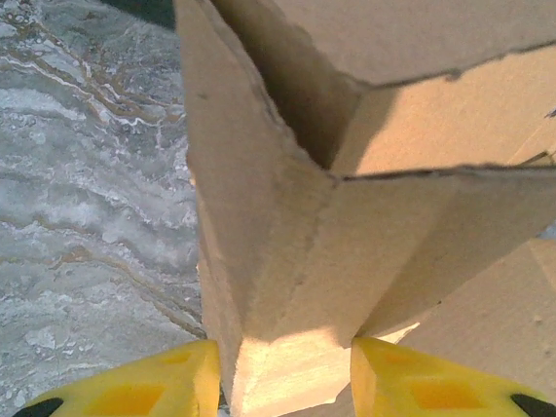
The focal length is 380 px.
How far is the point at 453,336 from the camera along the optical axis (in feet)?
0.602

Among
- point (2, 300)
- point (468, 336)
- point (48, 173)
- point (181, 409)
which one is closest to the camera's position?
point (181, 409)

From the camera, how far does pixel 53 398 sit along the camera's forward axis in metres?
0.064

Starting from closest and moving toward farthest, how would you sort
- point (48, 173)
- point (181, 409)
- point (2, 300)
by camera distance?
1. point (181, 409)
2. point (2, 300)
3. point (48, 173)

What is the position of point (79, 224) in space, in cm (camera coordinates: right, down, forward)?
(-8.5, 0.7, 16.2)

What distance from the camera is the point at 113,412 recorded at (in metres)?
0.068

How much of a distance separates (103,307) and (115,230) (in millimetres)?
33

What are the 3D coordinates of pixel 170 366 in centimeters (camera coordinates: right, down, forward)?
(-2.1, 3.2, 7.5)

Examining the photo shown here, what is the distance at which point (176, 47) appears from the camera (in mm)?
207

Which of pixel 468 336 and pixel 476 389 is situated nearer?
pixel 476 389

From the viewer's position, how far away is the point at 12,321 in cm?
14.3

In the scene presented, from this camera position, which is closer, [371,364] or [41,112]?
[371,364]

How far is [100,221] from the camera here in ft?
0.540

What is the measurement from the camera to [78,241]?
15.9 cm

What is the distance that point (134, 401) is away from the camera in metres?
0.072

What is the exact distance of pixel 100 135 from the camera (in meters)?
0.178

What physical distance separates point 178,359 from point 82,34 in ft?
0.595

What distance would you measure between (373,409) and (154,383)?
42 mm

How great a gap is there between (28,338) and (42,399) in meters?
0.097

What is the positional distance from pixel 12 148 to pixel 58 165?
2.0cm

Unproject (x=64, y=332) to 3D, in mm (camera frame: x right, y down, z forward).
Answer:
(-83, 48, 147)

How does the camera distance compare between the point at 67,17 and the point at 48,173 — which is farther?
the point at 67,17

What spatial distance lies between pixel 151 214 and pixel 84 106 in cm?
6.2
